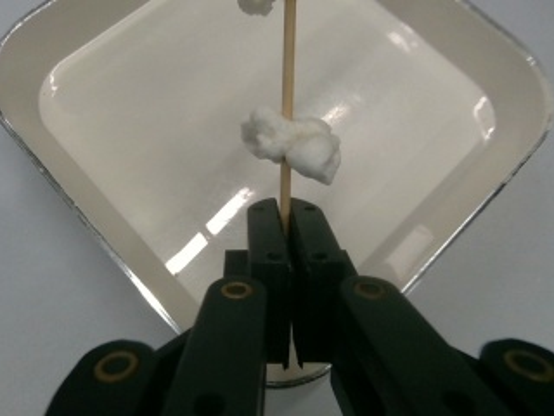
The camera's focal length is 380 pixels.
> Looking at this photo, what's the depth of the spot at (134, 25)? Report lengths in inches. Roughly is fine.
6 in.
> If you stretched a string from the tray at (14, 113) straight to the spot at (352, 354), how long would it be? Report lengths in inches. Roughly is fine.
5 in.
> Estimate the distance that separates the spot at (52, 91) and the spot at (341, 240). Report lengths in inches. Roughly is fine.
5 in.
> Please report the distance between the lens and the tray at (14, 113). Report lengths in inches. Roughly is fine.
5 in.
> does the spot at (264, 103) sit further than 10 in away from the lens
No.
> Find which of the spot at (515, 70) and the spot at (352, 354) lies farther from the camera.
The spot at (515, 70).
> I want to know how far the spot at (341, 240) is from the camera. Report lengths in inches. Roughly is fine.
5 in.
